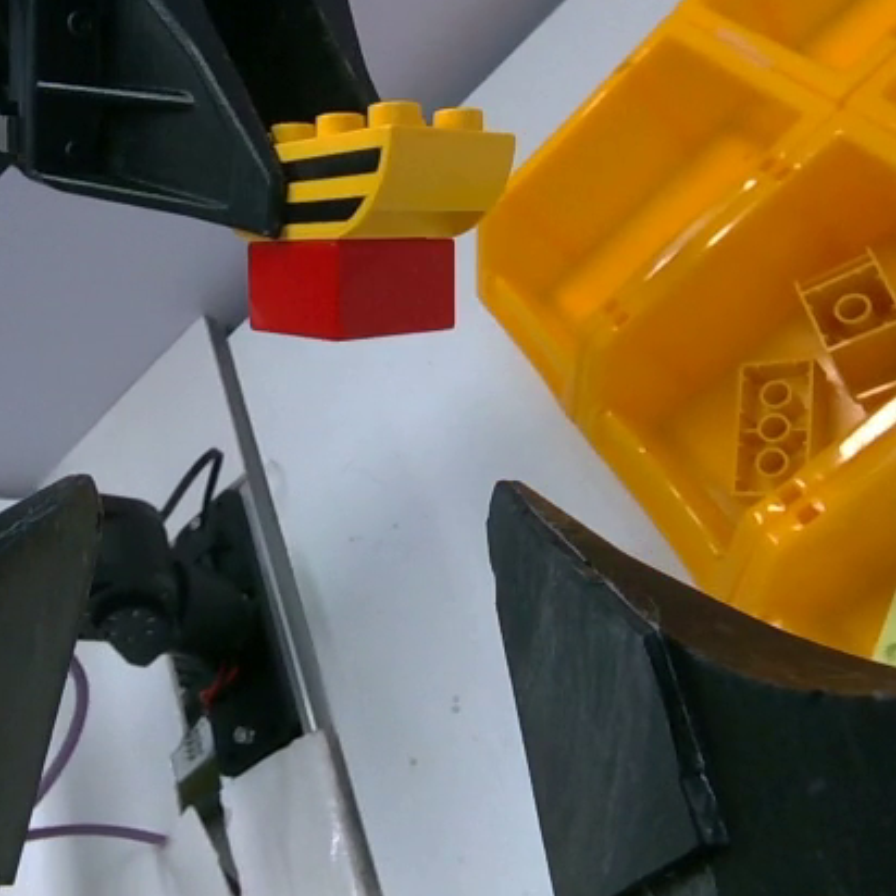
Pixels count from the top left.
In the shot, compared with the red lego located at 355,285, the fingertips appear lower.
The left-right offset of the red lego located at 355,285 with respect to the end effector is 1.1 centimetres right.
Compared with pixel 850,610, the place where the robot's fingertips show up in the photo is higher.
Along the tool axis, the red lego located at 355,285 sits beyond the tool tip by 3.8 centimetres.
